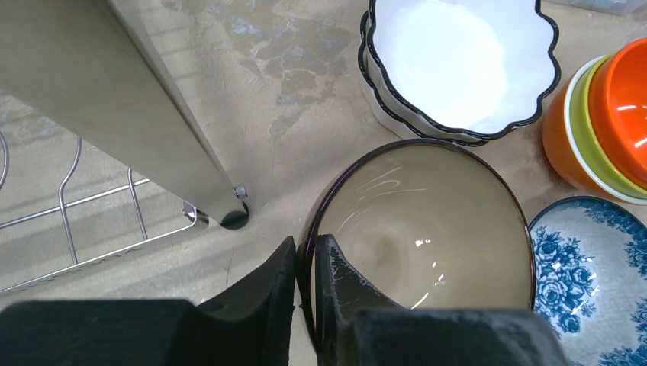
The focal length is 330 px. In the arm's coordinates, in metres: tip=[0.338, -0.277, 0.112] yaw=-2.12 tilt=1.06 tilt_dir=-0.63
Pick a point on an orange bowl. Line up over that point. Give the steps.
Orange bowl: pixel (623, 104)
Where the gripper would land: (298, 248)
Offset right in the picture ~ 0.250 m
Offset up in the picture ~ 0.112 m
Picture right, in the arm's axes = (cos(yaw), sin(yaw)) = (cos(-2.12), sin(-2.12)) = (-0.522, -0.853)
Picture up, in the arm's axes = (-sin(yaw), cos(yaw)) = (0.853, -0.522)
Move = offset right * picture right + offset up * picture up = 0.250 * (-0.522, -0.853) + 0.112 * (0.853, -0.522) = (-0.035, -0.272) m
Target = tip + move = (0.338, -0.277) + (-0.035, -0.272) = (0.303, -0.549) m
Length of the move = sqrt((-0.035)**2 + (-0.272)**2) = 0.274 m
Lined up already (within 0.02 m)? 0.274 >= 0.02, so no
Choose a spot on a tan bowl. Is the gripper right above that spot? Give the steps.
Tan bowl: pixel (419, 211)
Where the gripper would land: (298, 248)
Offset right in the picture ~ 0.068 m
Offset up in the picture ~ 0.021 m
Picture right, in the arm's axes = (cos(yaw), sin(yaw)) = (cos(-2.12), sin(-2.12)) = (-0.522, -0.853)
Picture up, in the arm's axes = (-sin(yaw), cos(yaw)) = (0.853, -0.522)
Move = offset right * picture right + offset up * picture up = 0.068 * (-0.522, -0.853) + 0.021 * (0.853, -0.522) = (-0.018, -0.069) m
Target = tip + move = (0.338, -0.277) + (-0.018, -0.069) = (0.320, -0.346) m
Length of the move = sqrt((-0.018)**2 + (-0.069)**2) = 0.071 m
Lined up (within 0.02 m)? 0.071 >= 0.02, so no
